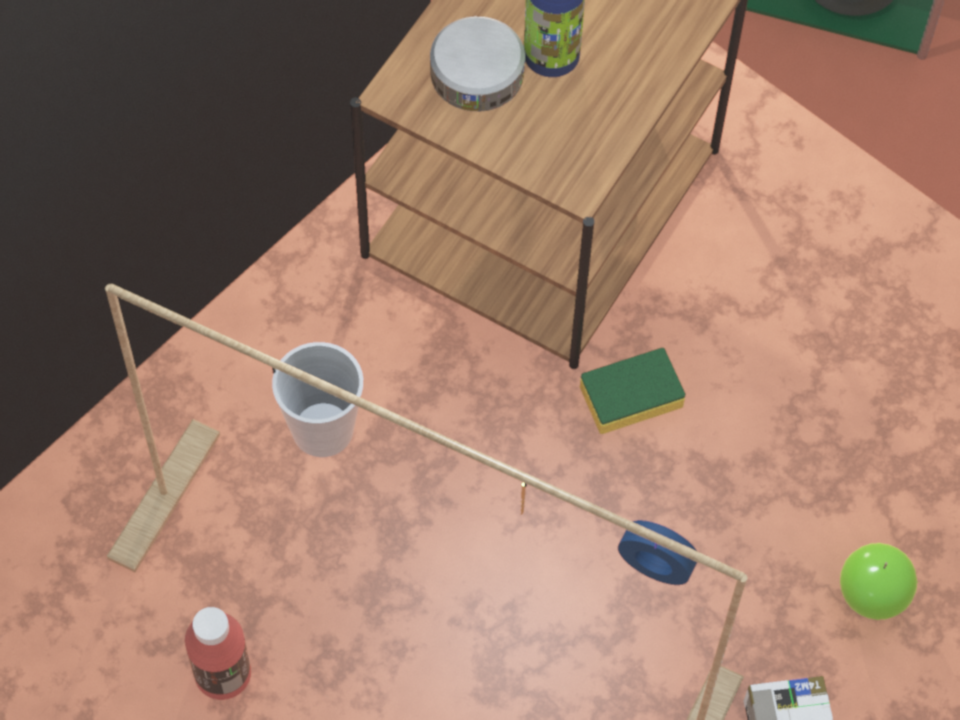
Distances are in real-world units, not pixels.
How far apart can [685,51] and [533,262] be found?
0.786ft

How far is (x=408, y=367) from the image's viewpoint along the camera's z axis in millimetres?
2243

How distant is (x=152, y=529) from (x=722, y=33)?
62.22 inches

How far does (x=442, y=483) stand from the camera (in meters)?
2.185

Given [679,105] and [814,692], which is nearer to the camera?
[814,692]

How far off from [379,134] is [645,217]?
743 mm

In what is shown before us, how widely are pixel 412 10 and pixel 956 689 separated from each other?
3.796 ft

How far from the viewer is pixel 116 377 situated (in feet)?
9.283

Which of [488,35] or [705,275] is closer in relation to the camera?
[488,35]

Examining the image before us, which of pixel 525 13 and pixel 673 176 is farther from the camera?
pixel 673 176

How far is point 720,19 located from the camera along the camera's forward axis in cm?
211.1

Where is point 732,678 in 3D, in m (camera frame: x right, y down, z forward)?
(0.229, 0.289, 2.084)

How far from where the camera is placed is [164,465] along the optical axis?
2177mm

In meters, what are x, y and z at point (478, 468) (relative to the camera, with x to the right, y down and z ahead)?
(-0.001, 0.104, 2.193)

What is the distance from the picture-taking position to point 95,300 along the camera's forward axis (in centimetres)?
265.9

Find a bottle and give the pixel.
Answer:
(218,654)

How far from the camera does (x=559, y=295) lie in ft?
7.456

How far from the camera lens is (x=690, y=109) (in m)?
2.221

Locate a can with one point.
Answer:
(477, 64)
